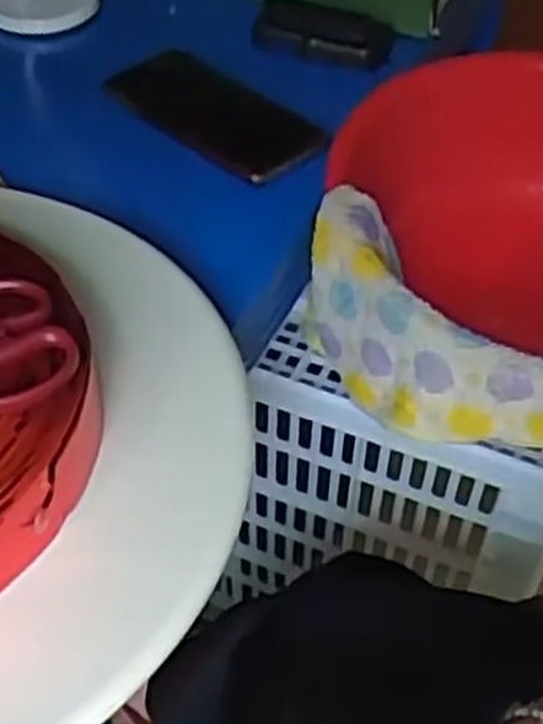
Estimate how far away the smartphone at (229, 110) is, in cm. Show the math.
Edges: (125, 68), (298, 165)
Real size across the line of sight ~ 14.5 cm
Apparent size = sqrt((298 - 125)**2 + (165 - 68)**2) = 198 px
Focal length ~ 930 px
Depth = focal length * real size / apparent size = 930 * 14.5 / 198 = 68.1 cm
